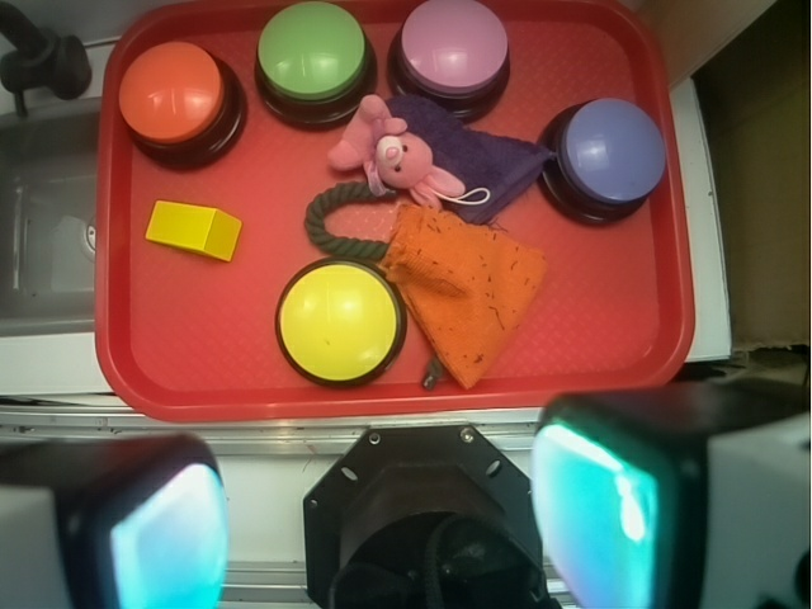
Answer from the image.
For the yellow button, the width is 8.2cm.
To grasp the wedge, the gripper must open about 3.1cm.
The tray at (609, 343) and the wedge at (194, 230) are 29.6cm apart.
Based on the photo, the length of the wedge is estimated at 6.5cm.
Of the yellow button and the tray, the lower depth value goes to the yellow button.
